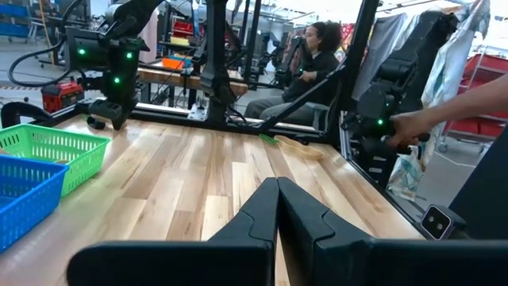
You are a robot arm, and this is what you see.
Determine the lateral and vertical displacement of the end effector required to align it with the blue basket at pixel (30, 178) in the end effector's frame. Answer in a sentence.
Aligning the claw with the blue basket at pixel (30, 178) in the gripper's own frame takes 30.4 centimeters left and 9.8 centimeters down.
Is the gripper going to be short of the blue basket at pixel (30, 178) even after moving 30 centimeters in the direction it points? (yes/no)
no
